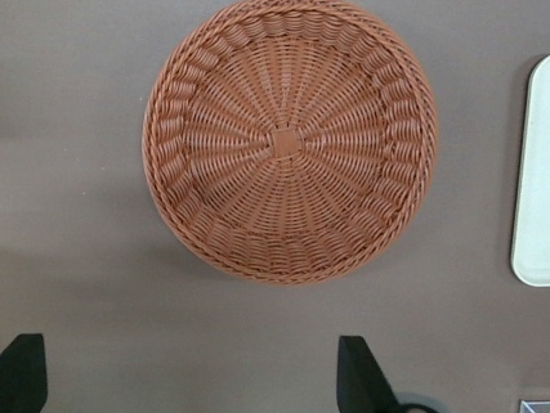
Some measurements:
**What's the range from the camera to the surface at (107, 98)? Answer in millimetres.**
523 millimetres

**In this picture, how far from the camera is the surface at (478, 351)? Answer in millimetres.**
638 millimetres

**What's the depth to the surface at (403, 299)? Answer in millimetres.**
612 millimetres

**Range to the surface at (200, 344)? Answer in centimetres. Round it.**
61 centimetres

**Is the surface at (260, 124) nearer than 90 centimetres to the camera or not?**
yes

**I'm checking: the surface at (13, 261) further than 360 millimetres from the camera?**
yes

